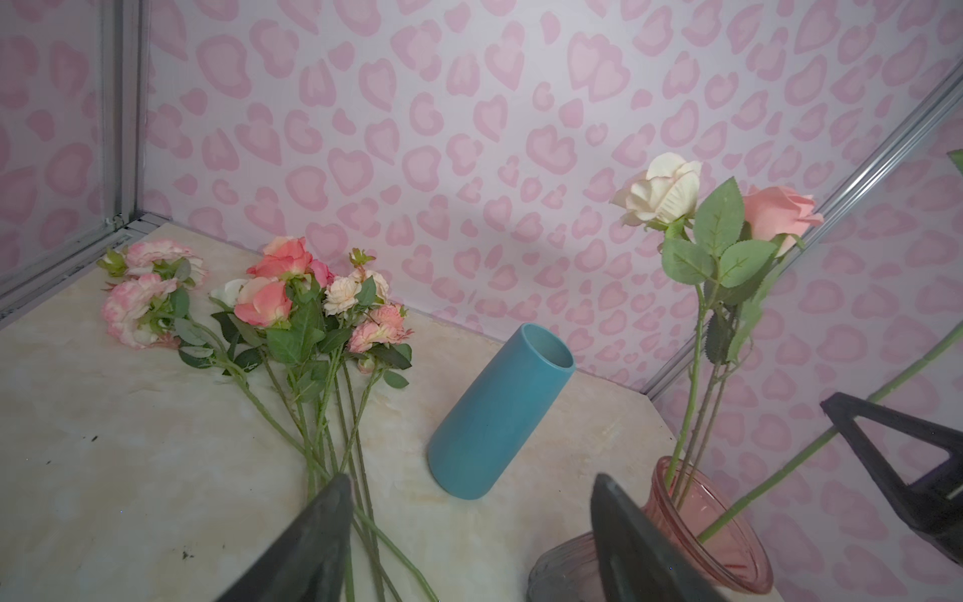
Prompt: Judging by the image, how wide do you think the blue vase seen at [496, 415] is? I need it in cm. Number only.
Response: 8.3

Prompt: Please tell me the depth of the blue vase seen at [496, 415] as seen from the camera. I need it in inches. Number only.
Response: 14.3

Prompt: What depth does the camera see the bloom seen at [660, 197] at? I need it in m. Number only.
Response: 0.300

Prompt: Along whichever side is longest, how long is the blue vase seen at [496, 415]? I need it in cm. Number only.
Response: 21.8

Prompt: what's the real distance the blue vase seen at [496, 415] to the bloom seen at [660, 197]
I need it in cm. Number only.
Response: 25.4

